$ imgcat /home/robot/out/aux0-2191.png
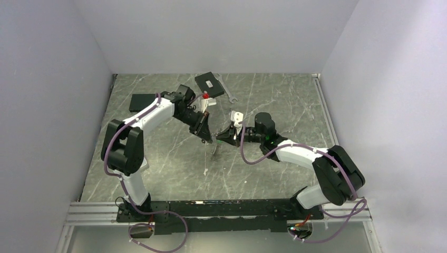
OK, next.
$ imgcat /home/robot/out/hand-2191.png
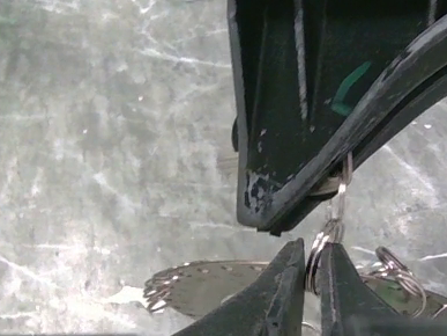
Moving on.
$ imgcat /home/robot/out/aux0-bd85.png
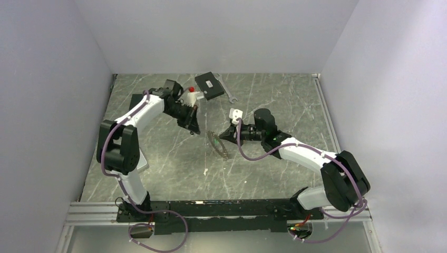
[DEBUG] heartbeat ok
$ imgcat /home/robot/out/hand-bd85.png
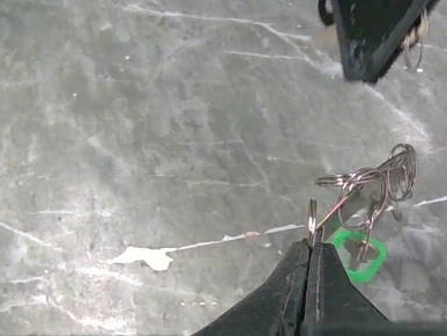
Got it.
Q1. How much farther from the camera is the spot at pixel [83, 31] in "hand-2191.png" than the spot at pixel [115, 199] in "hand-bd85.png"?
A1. 9.7 cm.

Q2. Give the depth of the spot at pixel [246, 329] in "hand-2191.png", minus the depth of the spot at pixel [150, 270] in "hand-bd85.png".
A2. -22.6 cm.

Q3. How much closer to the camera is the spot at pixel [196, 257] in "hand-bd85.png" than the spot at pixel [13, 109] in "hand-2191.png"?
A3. 8.5 cm.

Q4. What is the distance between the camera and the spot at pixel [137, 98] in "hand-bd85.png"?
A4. 36.7 cm.

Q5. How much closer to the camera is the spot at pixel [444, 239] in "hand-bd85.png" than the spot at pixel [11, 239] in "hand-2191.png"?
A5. 4.7 cm.

